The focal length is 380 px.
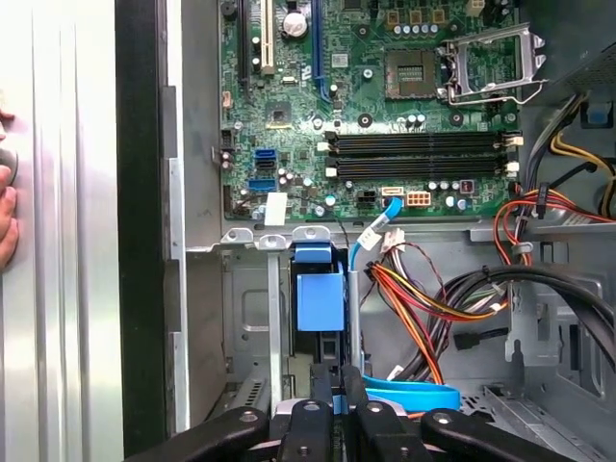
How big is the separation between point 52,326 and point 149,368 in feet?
0.800

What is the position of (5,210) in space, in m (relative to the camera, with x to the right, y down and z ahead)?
(-0.260, -0.022, 0.324)

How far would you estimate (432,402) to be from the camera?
16.3 cm

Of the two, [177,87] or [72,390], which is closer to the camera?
[177,87]

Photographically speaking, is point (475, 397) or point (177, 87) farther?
point (475, 397)

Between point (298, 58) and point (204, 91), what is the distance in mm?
87

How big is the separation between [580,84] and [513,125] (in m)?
0.050

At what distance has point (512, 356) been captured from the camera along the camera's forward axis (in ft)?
0.892

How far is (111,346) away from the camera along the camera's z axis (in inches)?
13.30

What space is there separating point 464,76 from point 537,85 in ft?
0.175

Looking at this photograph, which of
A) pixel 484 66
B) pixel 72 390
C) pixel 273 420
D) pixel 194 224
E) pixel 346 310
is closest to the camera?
pixel 273 420

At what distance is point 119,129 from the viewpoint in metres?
0.161

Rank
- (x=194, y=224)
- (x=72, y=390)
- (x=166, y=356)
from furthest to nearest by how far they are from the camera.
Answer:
(x=72, y=390) > (x=194, y=224) > (x=166, y=356)

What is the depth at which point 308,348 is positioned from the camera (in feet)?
0.585

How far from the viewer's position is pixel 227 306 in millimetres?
330

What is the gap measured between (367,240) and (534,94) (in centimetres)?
17.2

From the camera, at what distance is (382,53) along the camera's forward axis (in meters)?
0.312

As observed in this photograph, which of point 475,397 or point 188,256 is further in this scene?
point 475,397

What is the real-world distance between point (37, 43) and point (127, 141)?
0.915ft

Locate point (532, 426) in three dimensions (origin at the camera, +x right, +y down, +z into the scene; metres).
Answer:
(0.154, 0.130, 0.257)

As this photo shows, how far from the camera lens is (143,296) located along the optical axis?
6.31 inches

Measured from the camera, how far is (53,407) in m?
0.339

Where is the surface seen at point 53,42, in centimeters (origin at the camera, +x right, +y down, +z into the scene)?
(-23.0, -17.4, 33.9)
